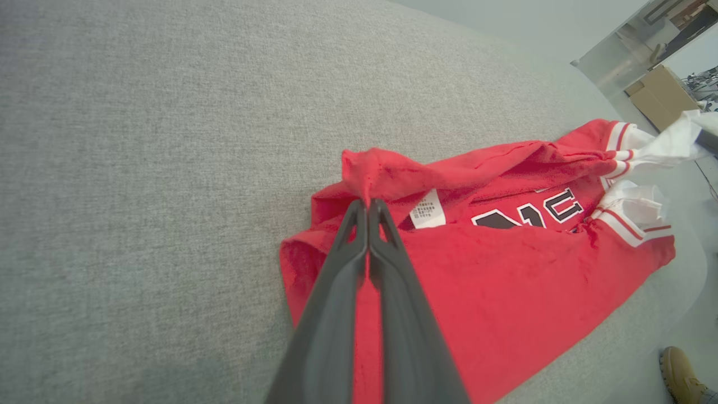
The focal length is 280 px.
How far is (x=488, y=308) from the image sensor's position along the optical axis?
0.589ft

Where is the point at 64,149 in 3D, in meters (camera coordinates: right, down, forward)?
(-0.140, -0.021, 0.124)

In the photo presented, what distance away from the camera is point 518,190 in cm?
23.3

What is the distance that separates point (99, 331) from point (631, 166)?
0.403 m

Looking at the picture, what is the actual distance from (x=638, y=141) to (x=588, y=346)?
0.731 feet

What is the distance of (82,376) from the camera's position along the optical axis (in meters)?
0.097

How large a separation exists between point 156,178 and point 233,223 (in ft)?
0.143

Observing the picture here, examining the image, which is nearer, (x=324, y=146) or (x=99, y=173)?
(x=99, y=173)

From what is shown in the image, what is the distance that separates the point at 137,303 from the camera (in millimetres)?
112

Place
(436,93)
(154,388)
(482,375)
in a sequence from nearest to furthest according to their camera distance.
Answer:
(154,388) → (482,375) → (436,93)

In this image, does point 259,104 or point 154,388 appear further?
point 259,104

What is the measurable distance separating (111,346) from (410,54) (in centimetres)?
30.6

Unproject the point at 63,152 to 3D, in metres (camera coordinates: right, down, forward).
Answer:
(-0.140, -0.019, 0.123)

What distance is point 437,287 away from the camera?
16.9 cm

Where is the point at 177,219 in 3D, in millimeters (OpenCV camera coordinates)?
(-87, 13, 130)

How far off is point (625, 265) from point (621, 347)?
0.250ft

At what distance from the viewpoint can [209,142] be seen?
152 millimetres

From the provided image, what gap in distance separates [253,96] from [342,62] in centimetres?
8.7

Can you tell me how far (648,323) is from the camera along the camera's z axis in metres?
0.272

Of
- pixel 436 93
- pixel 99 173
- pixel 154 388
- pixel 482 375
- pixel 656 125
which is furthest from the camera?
pixel 656 125

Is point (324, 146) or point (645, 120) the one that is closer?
point (324, 146)

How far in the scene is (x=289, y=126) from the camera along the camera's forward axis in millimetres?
177

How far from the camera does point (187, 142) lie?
0.484 ft
